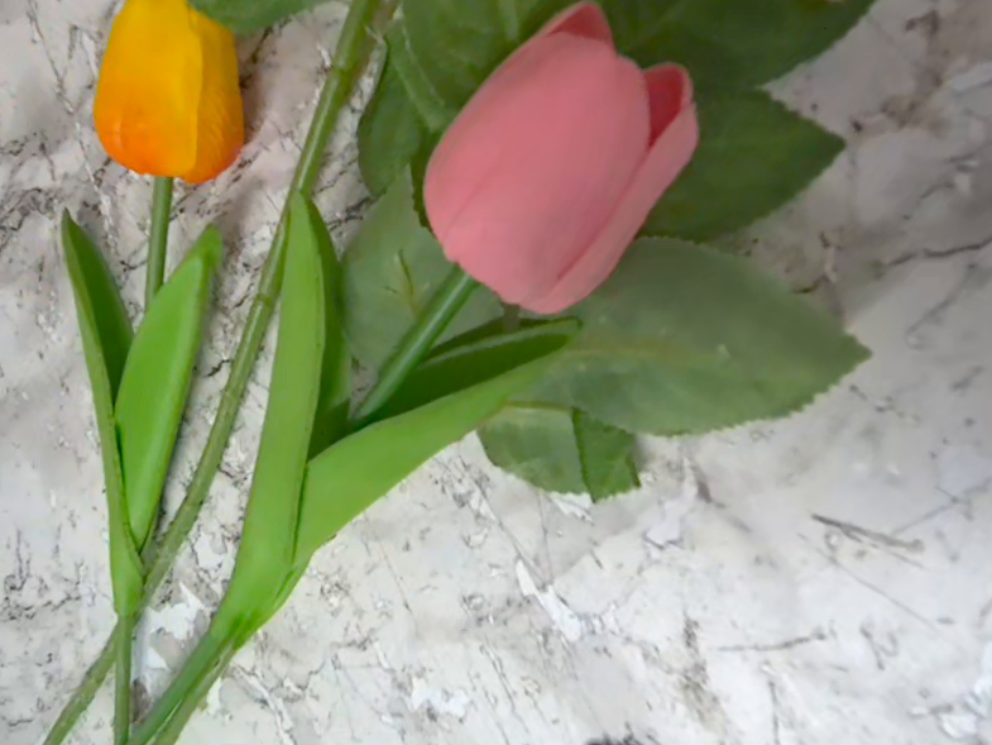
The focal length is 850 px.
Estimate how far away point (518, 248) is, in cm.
13.5
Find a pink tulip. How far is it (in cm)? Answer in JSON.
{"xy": [568, 147], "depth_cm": 13.0}
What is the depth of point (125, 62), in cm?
19.1
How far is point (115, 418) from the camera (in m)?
0.240
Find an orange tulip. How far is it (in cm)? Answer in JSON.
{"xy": [172, 99], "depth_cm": 19.2}
